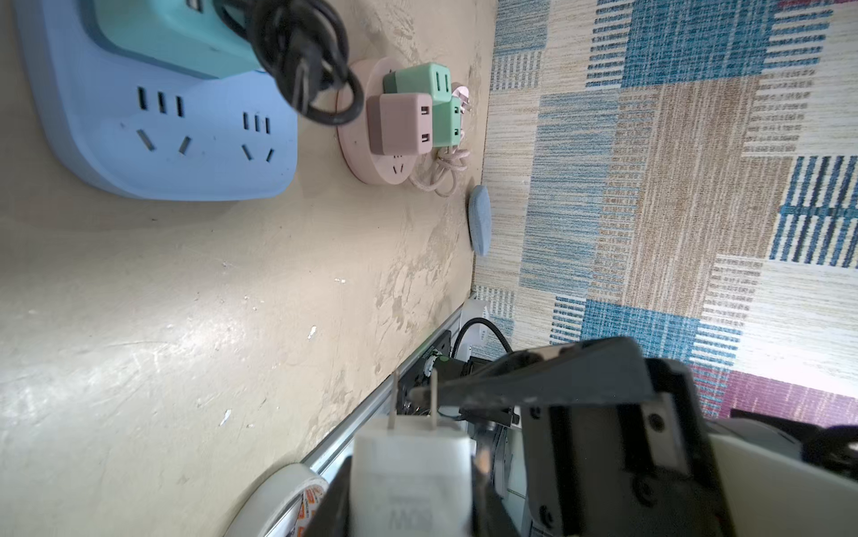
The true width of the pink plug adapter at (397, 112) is 0.054m.
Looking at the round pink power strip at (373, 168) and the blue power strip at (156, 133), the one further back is the round pink power strip.
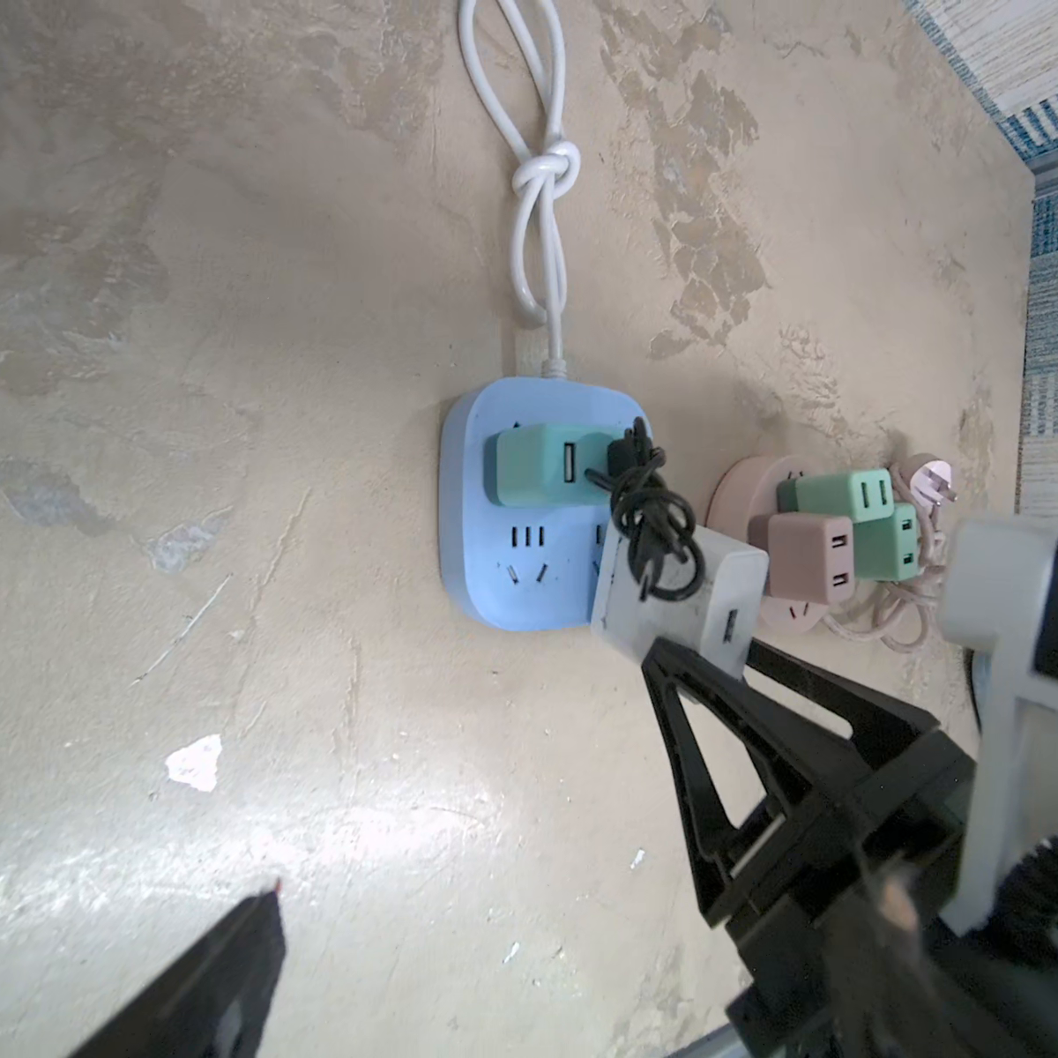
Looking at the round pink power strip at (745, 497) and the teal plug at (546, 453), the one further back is the round pink power strip.
